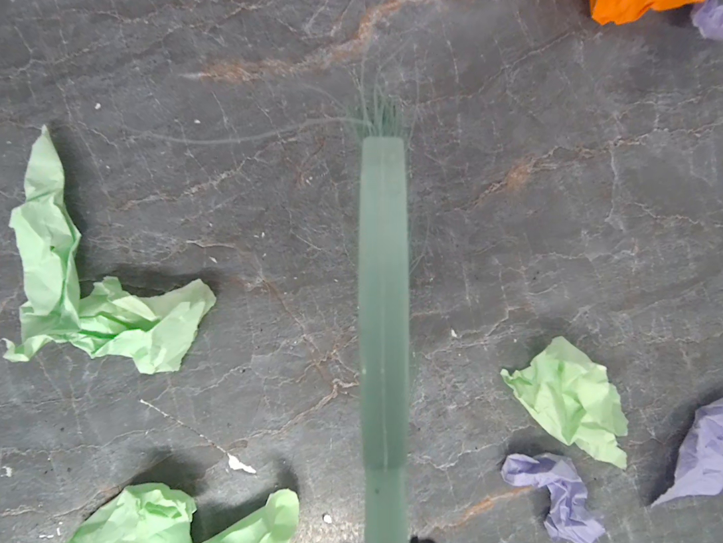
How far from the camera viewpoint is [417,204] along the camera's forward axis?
0.816 ft

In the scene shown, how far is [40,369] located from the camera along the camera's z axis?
224mm

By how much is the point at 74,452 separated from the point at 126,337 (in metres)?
0.065

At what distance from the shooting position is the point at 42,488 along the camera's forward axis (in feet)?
0.723

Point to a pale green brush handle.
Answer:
[383,293]

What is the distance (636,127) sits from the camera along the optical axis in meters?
0.268

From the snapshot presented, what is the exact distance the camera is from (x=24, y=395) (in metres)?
0.222

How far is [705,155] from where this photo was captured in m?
0.273

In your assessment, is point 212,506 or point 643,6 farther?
point 643,6

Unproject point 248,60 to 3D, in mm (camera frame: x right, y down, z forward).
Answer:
(-58, -101, 244)

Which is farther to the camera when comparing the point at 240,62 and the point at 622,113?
the point at 622,113

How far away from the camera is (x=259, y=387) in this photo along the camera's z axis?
23.5cm

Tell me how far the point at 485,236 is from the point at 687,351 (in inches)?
5.81

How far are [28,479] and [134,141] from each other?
6.48 inches

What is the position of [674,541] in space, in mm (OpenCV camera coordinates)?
(195, 158, 256)

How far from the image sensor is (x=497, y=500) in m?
0.245

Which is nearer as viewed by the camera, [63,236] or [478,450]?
[63,236]

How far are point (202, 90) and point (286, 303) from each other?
110 millimetres
